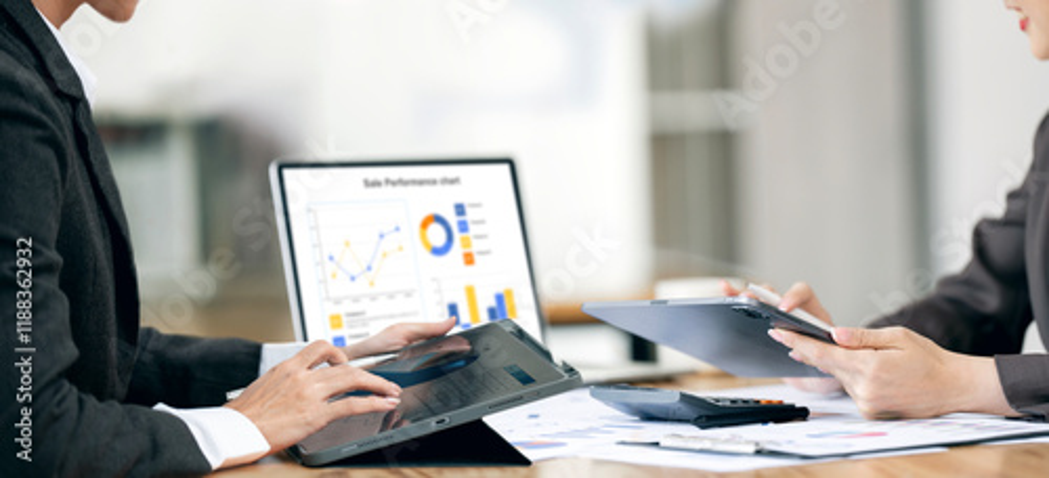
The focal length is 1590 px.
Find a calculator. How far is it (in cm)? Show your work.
Pixel: (695, 407)
Edge pixels: (590, 395), (806, 416)
Size in pixels = √((806 − 590)² + (416 − 395)²) = 217 px
True size ≈ 18.1 cm
Depth = focal length × true size / size in pixels = 1590 × 18.1 / 217 = 132.6 cm
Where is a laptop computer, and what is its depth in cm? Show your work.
Pixel: (403, 246)
Edge pixels: (280, 235), (527, 254)
Size in pixels = √((527 − 280)² + (254 − 235)²) = 248 px
True size ≈ 27.0 cm
Depth = focal length × true size / size in pixels = 1590 × 27.0 / 248 = 173.1 cm
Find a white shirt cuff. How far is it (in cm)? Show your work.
Pixel: (221, 432)
Edge pixels: (154, 407), (267, 449)
Size in pixels = √((267 − 154)² + (449 − 407)²) = 121 px
True size ≈ 9.0 cm
Depth = focal length × true size / size in pixels = 1590 × 9.0 / 121 = 118.3 cm
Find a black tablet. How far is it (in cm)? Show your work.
Pixel: (445, 388)
Edge pixels: (292, 451), (546, 351)
Size in pixels = √((546 − 292)² + (451 − 351)²) = 273 px
True size ≈ 21.6 cm
Depth = focal length × true size / size in pixels = 1590 × 21.6 / 273 = 125.8 cm
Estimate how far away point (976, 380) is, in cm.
134.3
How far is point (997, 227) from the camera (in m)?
1.753
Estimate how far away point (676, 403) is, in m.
1.314
